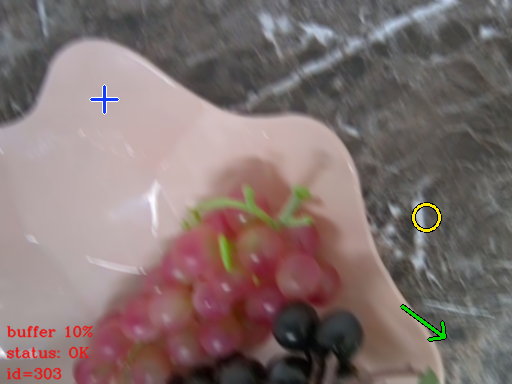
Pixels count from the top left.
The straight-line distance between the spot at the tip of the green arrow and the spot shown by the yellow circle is 6 cm.
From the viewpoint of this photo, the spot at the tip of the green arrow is 18 cm away.
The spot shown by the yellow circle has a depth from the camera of 20 cm.
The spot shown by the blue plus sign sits 18 cm from the camera.
